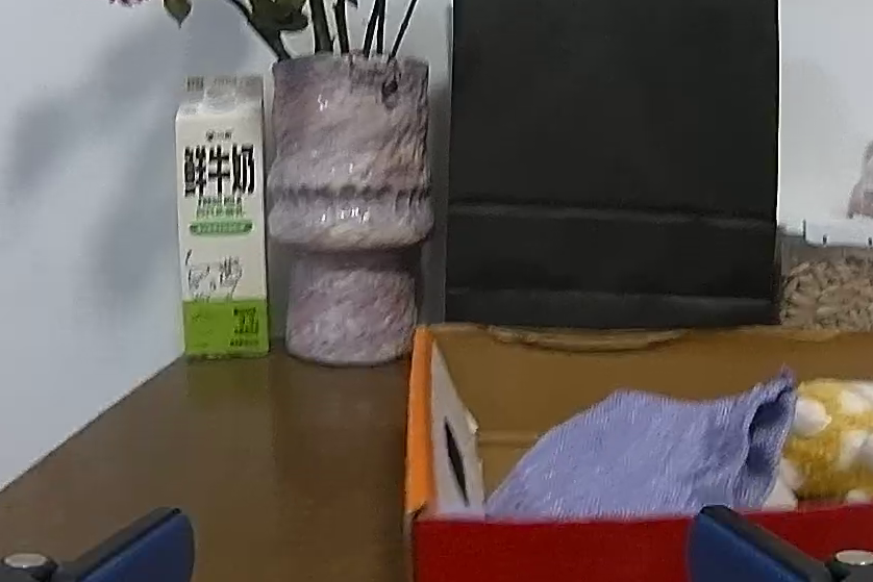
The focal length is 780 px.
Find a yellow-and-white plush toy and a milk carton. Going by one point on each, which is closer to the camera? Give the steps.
Yellow-and-white plush toy: pixel (862, 444), depth: about 32.7 cm
Milk carton: pixel (219, 120), depth: about 60.4 cm
Comparison: 32.7 < 60.4
Closer: yellow-and-white plush toy
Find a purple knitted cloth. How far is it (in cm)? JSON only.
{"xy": [635, 453], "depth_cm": 32.3}
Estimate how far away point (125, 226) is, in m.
0.733
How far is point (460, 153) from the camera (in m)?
0.581
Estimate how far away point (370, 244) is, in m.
0.590
